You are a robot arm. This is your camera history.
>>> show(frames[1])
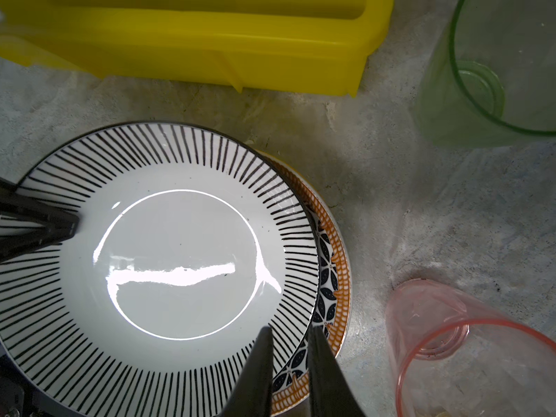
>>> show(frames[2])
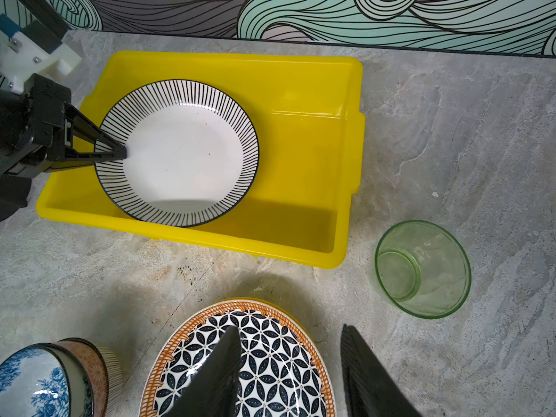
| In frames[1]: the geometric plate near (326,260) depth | 16.9 centimeters |
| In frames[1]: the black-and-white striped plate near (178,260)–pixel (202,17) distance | 14.9 centimeters |
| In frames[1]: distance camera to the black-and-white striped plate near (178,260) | 18.4 centimeters |
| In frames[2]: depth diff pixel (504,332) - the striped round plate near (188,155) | -10.1 centimeters |
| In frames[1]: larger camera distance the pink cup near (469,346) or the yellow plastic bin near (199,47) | the pink cup |
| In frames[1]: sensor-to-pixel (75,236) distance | 16.9 centimeters |
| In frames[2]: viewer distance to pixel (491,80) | 35.4 centimeters |
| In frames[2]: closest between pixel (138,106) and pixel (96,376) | pixel (96,376) |
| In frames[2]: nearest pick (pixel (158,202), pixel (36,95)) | pixel (36,95) |
